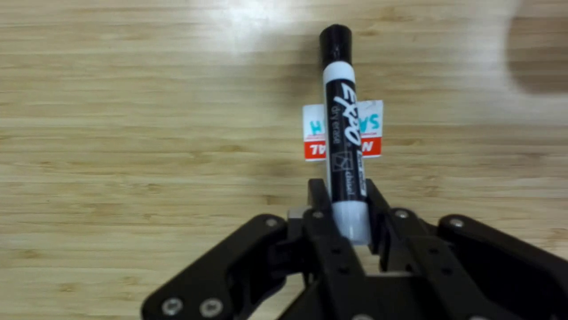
* **camera range to the spot at x=337, y=54:** 17.3 cm
* **black marker (x, y):** x=343, y=120
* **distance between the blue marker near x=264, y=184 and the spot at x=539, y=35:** not in view
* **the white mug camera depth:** no white mug in view
* **the spot at x=368, y=72 depth value:** 19.6 cm
